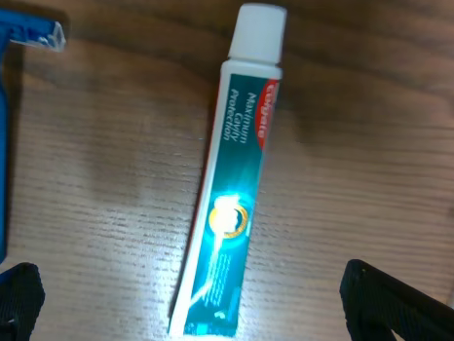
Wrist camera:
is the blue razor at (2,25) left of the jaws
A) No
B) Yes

B

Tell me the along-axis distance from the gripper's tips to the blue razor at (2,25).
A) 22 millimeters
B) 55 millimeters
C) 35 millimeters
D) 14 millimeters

B

